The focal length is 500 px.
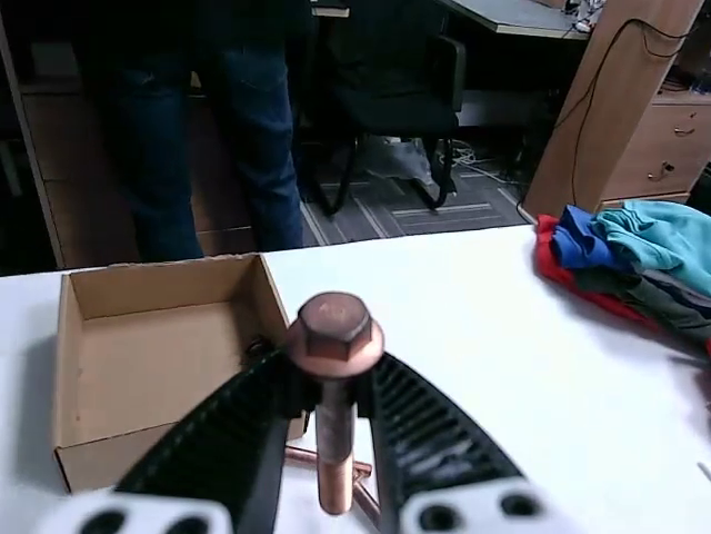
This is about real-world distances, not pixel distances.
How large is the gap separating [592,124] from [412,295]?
1.893 m

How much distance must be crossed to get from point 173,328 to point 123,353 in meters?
0.043

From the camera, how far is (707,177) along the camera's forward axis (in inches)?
93.91

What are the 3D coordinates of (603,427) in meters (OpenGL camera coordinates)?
(0.205, -0.132, -0.416)

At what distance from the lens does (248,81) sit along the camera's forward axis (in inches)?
36.72

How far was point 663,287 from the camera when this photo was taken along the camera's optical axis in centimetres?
50.3

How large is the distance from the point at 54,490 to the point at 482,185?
8.452 ft

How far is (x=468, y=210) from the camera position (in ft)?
7.965

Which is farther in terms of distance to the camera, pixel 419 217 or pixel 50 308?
pixel 419 217

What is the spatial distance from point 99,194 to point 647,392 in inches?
45.17

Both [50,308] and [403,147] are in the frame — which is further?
[403,147]

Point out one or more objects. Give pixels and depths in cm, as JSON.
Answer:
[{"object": "bolt", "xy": [332, 329], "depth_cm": 11.5}]

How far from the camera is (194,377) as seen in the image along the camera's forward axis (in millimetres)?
390

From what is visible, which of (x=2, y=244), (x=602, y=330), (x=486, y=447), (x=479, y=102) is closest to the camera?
(x=486, y=447)

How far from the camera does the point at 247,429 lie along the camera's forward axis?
0.315 feet

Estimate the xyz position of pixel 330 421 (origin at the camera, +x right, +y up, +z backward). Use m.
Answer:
(-0.007, -0.040, -0.131)

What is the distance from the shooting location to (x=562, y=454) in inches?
15.32

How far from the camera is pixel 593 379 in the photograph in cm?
45.9
